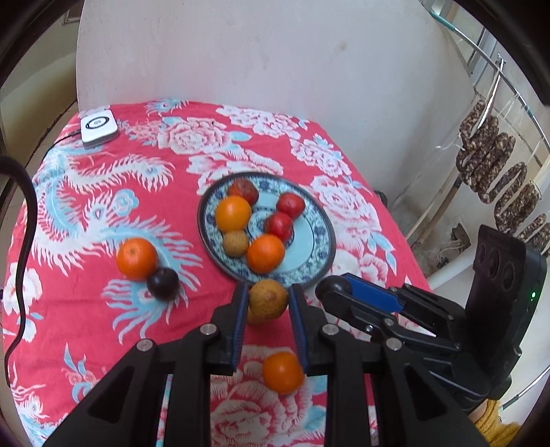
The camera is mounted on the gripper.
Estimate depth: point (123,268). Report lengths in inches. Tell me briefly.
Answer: From the viewpoint of this photo, point (123,268) is 5.1 in away.
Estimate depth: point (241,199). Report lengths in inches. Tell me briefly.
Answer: From the viewpoint of this photo, point (241,199) is 7.4 in away.
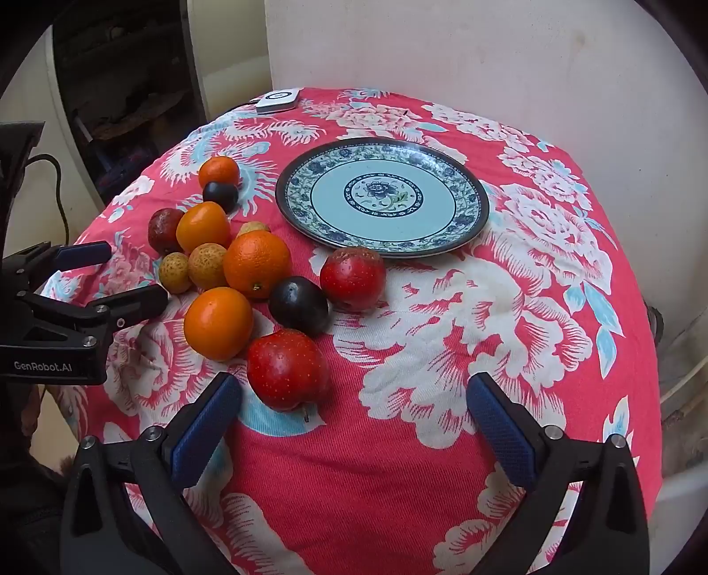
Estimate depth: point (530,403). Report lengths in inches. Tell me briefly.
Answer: From the viewpoint of this photo, point (530,403) is 4.1 in away.
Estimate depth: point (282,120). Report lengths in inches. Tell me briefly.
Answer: From the viewpoint of this photo, point (282,120) is 11.4 in away.
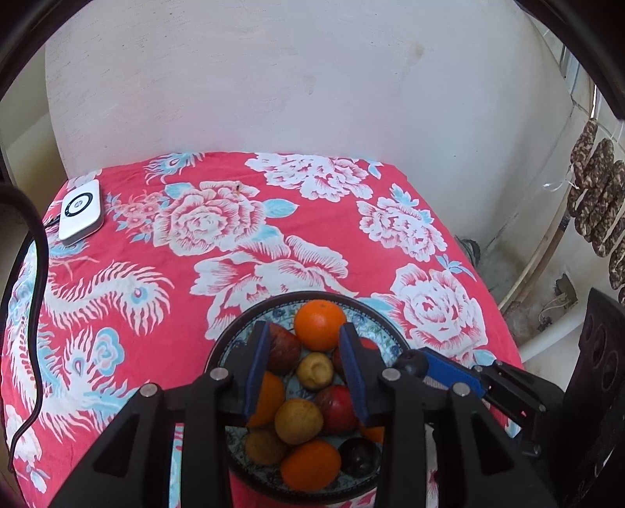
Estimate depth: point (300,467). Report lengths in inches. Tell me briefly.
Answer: From the viewpoint of this photo, point (300,467) is 3.5 in away.
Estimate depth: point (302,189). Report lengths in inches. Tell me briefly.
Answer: From the viewpoint of this photo, point (302,189) is 11.0 in away.
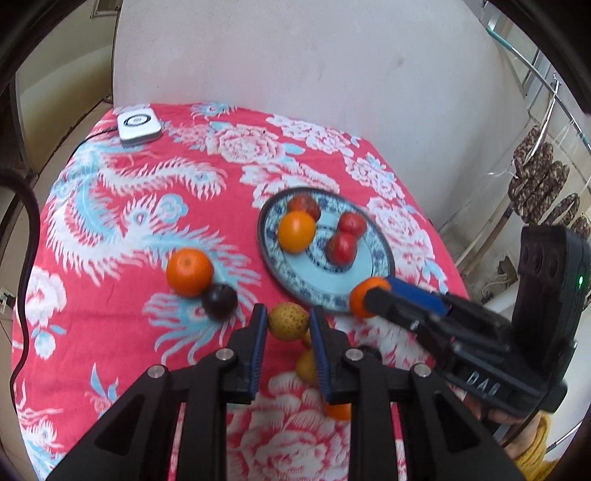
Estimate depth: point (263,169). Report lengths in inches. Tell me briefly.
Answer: From the viewpoint of this photo, point (263,169) is 10.5 in away.
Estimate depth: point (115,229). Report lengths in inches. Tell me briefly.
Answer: From the viewpoint of this photo, point (115,229) is 6.2 in away.
